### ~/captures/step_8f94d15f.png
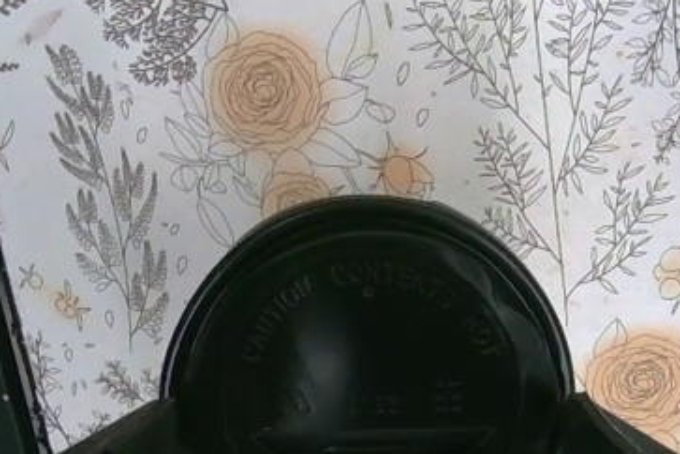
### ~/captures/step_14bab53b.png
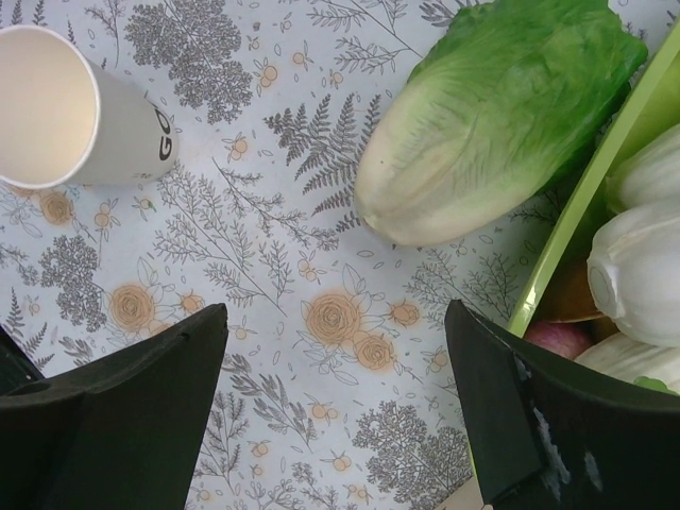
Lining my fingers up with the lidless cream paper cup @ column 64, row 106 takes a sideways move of 18 centimeters to the left.
